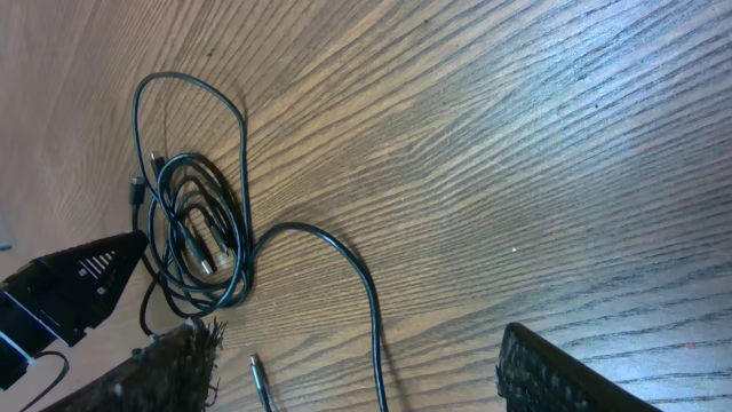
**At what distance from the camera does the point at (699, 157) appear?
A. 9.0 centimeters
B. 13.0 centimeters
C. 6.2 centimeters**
B. 13.0 centimeters

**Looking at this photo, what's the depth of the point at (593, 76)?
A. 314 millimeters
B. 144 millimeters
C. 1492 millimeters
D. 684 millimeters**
B. 144 millimeters

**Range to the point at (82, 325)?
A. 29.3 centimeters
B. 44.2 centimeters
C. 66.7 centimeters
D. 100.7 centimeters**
A. 29.3 centimeters

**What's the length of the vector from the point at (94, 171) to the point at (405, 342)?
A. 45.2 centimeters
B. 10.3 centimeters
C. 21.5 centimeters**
A. 45.2 centimeters

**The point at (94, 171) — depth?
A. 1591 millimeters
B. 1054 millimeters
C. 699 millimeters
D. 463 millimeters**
D. 463 millimeters

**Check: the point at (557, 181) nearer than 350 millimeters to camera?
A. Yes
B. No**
A. Yes

